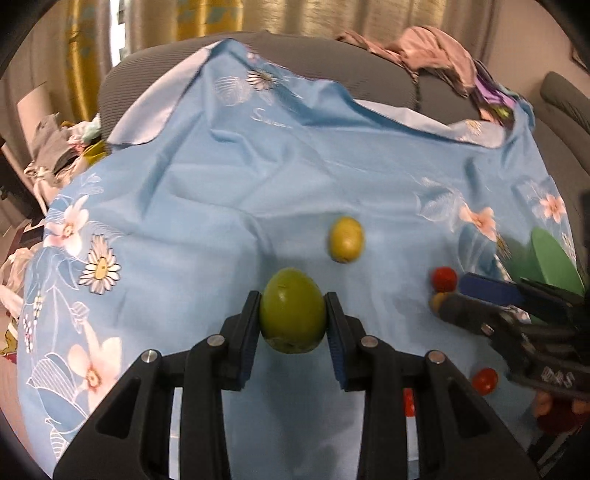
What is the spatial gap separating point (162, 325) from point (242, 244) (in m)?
0.10

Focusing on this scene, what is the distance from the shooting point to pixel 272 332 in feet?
0.31

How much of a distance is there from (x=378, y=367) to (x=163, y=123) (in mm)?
481

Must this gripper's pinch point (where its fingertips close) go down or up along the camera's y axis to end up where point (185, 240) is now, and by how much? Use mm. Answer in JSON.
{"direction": "up", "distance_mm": 36}

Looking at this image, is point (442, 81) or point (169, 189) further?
point (442, 81)

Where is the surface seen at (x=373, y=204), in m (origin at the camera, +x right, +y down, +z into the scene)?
(0.082, -0.039, 0.228)

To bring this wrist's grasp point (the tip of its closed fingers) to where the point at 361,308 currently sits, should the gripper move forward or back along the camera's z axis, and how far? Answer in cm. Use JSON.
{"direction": "forward", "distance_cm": 5.3}

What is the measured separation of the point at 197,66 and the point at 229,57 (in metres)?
0.06

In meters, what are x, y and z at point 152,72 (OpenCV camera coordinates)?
(-0.283, -0.331, 0.282)

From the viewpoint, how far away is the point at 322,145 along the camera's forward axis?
35.1cm

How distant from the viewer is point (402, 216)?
23.5 cm

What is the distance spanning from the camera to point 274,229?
8.11 inches

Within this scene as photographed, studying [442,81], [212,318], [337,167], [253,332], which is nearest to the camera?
[253,332]

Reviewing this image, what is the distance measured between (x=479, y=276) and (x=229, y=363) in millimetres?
179

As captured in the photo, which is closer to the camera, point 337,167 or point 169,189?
point 169,189

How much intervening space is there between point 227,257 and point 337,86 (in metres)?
0.38

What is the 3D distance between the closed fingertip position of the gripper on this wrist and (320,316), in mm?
34

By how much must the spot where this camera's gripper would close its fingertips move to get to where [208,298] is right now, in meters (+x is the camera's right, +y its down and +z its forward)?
(-0.066, 0.008, 0.028)

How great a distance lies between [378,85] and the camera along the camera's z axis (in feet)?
1.31

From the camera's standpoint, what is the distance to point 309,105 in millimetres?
365

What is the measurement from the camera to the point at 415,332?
0.17 metres

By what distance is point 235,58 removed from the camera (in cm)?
30.5

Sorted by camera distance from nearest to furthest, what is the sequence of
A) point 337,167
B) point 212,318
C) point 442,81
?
point 212,318 → point 337,167 → point 442,81

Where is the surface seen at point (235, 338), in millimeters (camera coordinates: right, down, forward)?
(-23, 37, 78)

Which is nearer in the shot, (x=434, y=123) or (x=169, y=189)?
(x=169, y=189)

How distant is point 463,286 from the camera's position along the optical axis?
0.467ft

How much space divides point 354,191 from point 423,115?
0.43 m
